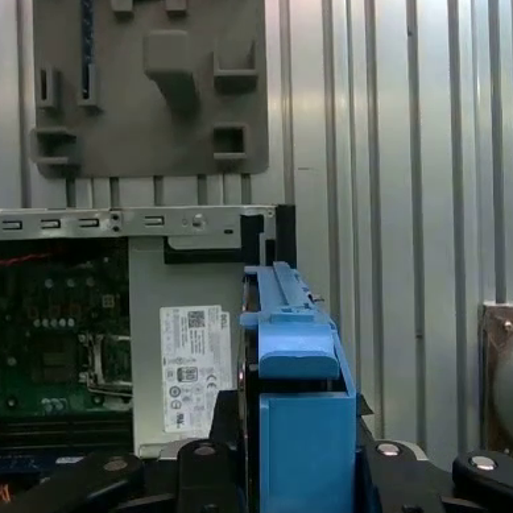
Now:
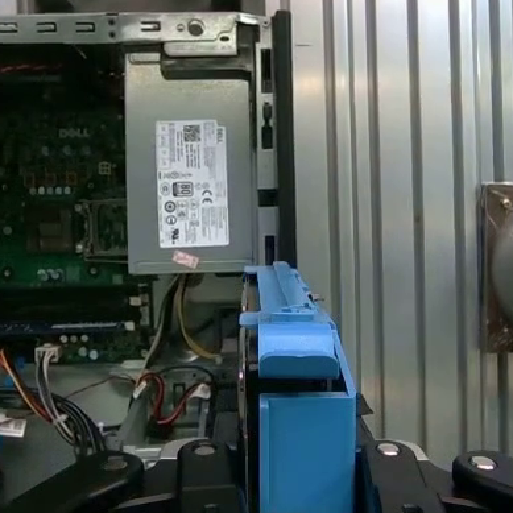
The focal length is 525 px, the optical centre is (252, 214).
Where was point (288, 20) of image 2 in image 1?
[292, 208]
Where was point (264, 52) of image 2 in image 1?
[268, 242]
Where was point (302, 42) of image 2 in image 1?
[304, 166]
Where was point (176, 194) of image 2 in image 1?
[180, 379]
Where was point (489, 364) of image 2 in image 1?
hidden
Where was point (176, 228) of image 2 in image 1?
[180, 413]
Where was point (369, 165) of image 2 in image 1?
[372, 287]
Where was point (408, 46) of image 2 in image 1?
[410, 168]
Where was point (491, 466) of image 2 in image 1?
on the gripper
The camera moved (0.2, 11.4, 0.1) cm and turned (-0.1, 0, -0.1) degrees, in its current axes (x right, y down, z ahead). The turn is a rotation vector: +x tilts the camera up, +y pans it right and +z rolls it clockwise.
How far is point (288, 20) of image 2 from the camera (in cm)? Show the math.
Same point in image 1: (292, 208)
Lens distortion: small
Corrected for the turn = (292, 208) rotated by (0.1, 0, 0.1) degrees = (292, 207)
Disparity in y = 207 - 20 = 187 px
Pixels from centre = 207 - 214 = -7 px
Depth = (focal length × move down - pixels from centre × move ahead) / disparity = (525 × 11.4 - (-7) × 0.1) / 187 = (5985 - (-0.7)) / 187 = 5985.7 / 187 = 32.0 cm
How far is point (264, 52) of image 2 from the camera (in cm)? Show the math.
Same point in image 1: (268, 242)
Lens distortion: small
Corrected for the turn = (268, 242) rotated by (0.1, 0, 0.1) degrees = (268, 241)
Disparity in y = 241 - 52 = 189 px
Pixels from centre = 241 - 214 = 27 px
Depth = (focal length × move down - pixels from centre × move ahead) / disparity = (525 × 11.4 - 27 × 0.1) / 189 = (5985 - 2.7) / 189 = 5982.3 / 189 = 31.7 cm
